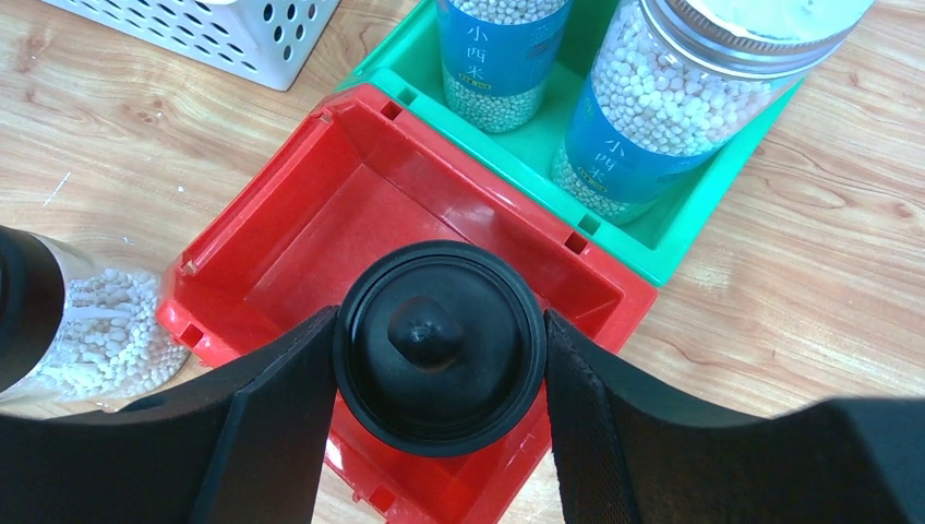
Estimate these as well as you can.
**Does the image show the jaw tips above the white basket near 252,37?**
No.

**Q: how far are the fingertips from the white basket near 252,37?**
I estimate 17.5 centimeters.

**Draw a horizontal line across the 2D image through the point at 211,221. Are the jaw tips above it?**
No.

